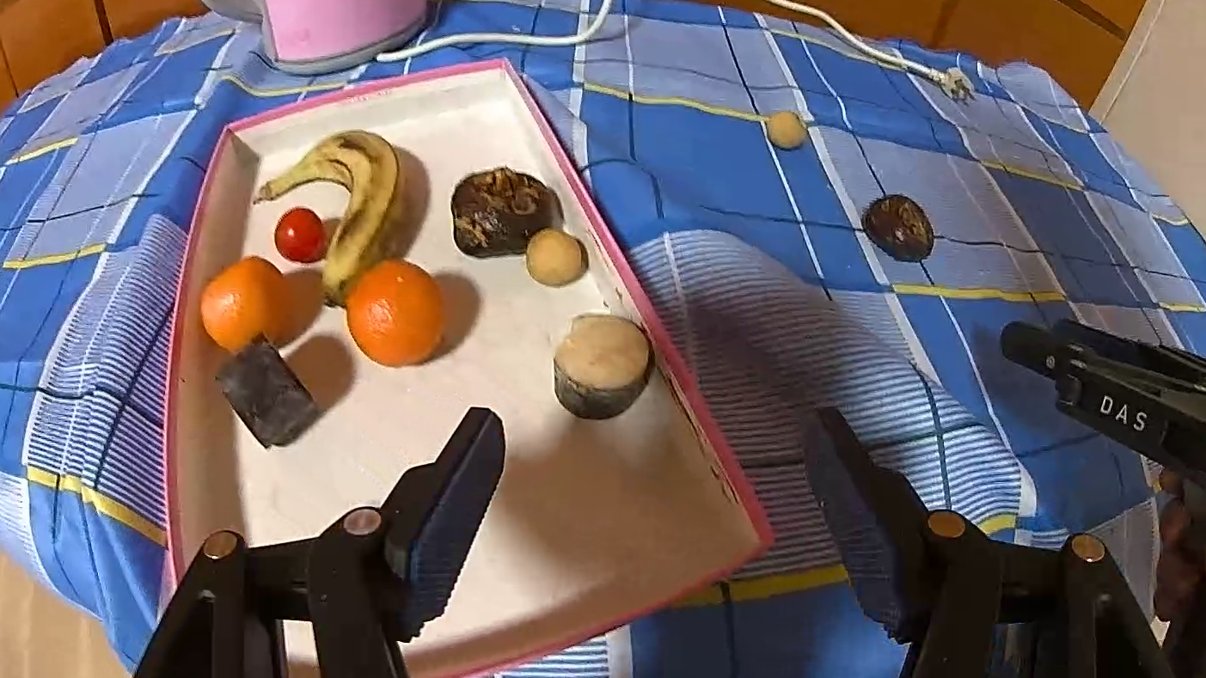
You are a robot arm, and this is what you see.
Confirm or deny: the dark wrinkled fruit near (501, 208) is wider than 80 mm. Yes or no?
No.

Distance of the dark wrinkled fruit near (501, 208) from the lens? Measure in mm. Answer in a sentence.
The camera's distance to the dark wrinkled fruit near (501, 208) comes out to 219 mm.

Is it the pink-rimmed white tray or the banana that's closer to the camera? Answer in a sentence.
In the depth comparison of the pink-rimmed white tray and the banana, the closer one is the pink-rimmed white tray.

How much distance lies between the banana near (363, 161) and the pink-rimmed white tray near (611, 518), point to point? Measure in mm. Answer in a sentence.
Going straight from the banana near (363, 161) to the pink-rimmed white tray near (611, 518) covers 195 mm.

